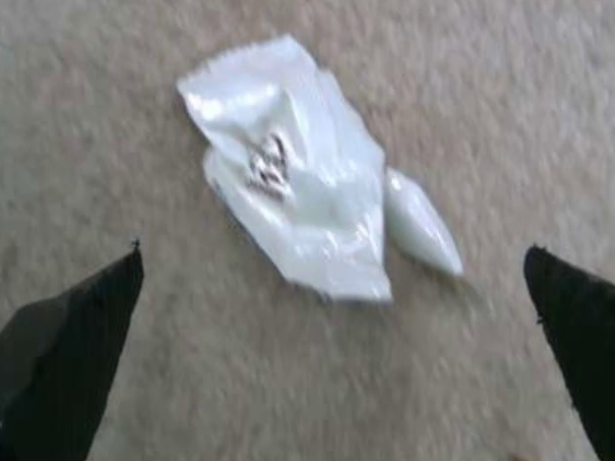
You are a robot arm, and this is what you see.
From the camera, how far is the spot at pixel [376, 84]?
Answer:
approx. 174 mm
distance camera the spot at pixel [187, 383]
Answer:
approx. 137 mm
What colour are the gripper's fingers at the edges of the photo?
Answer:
Black
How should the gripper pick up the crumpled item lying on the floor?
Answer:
It should close gently around the middle of the item, as thin, crumpled material may slip or deform.
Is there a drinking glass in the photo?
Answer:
No, there is no drinking glass in the photo.
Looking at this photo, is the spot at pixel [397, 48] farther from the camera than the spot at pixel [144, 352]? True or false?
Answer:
true
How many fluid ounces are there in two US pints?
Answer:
32 US fluid ounces
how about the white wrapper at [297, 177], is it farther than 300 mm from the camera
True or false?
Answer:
false
